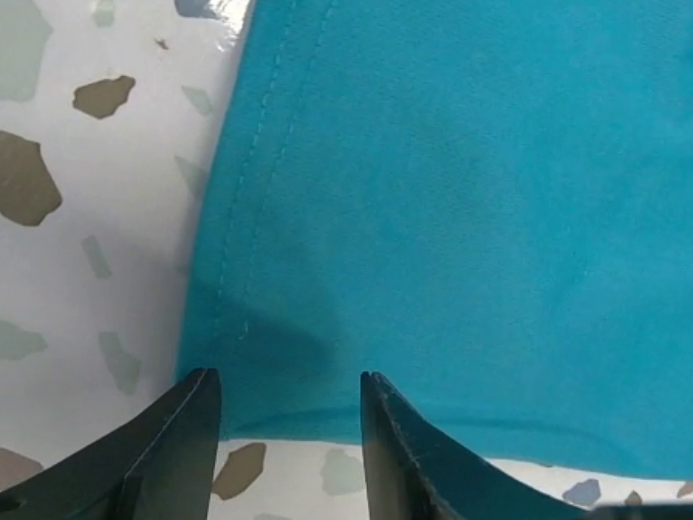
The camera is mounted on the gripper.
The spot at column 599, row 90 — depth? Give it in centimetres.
approximately 17.1 centimetres
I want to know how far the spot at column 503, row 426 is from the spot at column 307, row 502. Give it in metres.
approximately 0.069 metres
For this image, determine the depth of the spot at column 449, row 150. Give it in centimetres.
approximately 16.1 centimetres
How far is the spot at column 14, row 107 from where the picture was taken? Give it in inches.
approximately 4.8 inches
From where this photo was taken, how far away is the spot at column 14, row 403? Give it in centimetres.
approximately 14.0 centimetres
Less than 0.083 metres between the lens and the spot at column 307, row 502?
no
